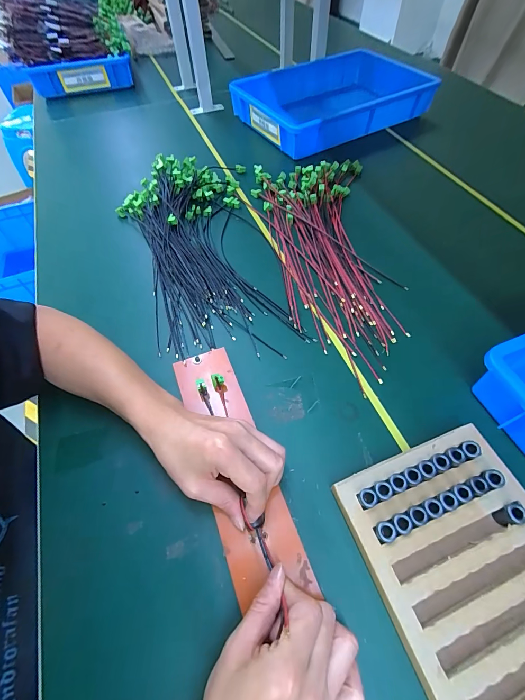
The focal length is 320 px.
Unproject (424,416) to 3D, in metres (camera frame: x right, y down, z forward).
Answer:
(0.199, 0.081, 0.393)

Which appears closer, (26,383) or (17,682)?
(17,682)

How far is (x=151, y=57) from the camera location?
101.6 centimetres

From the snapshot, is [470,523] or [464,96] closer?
[470,523]

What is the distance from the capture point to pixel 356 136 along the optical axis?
75.4cm

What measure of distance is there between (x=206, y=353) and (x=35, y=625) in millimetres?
316

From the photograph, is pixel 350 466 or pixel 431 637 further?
pixel 350 466

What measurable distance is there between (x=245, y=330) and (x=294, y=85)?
0.808 m

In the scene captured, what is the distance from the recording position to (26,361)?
353 millimetres

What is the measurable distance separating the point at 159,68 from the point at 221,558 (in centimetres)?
132.4

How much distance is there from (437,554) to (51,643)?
369 millimetres

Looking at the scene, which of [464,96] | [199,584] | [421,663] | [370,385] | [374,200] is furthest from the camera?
[464,96]

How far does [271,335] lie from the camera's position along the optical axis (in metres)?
0.463

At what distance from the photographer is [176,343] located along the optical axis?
0.453 meters

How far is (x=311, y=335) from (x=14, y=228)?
3.855ft

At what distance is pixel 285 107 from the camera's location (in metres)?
0.896

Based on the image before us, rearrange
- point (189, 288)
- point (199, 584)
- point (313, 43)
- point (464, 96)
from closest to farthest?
point (199, 584), point (189, 288), point (464, 96), point (313, 43)

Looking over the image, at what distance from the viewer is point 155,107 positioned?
34.14 inches

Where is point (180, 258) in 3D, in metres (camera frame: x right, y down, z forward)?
(-0.139, -0.155, 0.540)

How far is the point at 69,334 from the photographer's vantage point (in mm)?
372

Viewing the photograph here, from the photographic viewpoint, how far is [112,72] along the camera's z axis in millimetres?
830

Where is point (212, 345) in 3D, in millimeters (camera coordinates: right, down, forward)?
(-71, -6, 454)

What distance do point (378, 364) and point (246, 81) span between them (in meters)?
0.845
